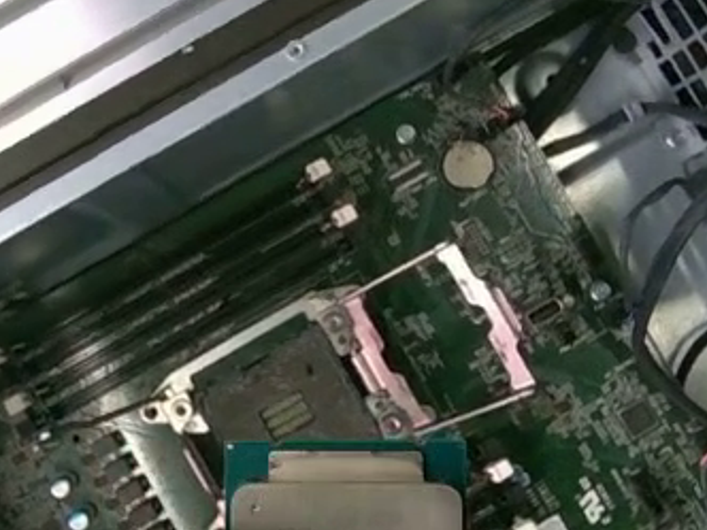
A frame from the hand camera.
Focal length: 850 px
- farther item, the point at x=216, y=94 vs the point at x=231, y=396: the point at x=231, y=396
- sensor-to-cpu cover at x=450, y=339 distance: 34.5 cm
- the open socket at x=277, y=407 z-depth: 33.8 cm
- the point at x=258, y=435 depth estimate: 33.6 cm
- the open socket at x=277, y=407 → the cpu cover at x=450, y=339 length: 7.4 cm
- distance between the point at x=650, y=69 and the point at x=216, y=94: 23.5 cm
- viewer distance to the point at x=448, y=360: 34.5 cm
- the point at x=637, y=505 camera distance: 34.6 cm
